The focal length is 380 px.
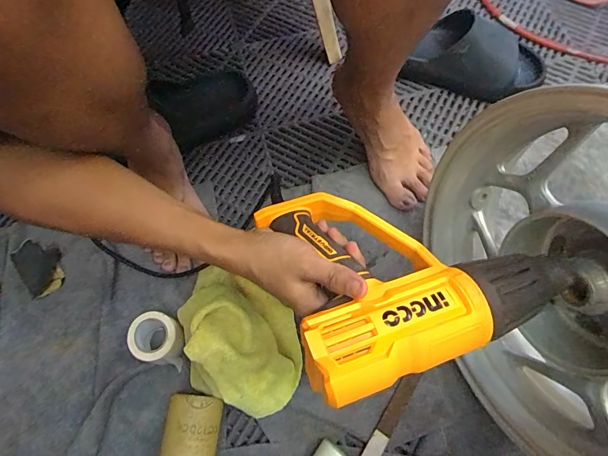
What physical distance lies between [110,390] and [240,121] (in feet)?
1.49

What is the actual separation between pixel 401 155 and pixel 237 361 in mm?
372

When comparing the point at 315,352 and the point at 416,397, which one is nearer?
the point at 315,352

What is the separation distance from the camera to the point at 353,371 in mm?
276

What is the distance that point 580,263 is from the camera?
0.33 meters

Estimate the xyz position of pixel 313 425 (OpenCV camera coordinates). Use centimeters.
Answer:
(1.2, 25.0, 47.5)

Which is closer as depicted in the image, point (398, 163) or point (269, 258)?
point (269, 258)

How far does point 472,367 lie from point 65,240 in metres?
0.61

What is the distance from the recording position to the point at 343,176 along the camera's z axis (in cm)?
60.3

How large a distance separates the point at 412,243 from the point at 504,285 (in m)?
0.09

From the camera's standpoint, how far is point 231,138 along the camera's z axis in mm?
642

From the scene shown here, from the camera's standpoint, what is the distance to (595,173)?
1.952 ft

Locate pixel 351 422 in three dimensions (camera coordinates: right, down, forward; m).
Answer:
(0.060, 0.245, 0.471)

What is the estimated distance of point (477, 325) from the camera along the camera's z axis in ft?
0.96

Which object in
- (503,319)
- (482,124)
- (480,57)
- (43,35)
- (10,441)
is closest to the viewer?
(43,35)

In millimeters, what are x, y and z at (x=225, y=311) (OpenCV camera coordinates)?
(-97, 104, 468)

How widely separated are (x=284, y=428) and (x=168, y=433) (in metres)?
0.14

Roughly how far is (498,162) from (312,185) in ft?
0.88

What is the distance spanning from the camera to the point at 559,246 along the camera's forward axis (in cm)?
40.0

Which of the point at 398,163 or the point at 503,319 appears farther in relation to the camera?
the point at 398,163

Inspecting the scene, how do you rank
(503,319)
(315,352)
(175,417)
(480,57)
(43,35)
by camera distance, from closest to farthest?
(43,35), (315,352), (503,319), (175,417), (480,57)

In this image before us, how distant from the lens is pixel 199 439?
43.6 centimetres

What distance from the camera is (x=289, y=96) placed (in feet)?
2.20
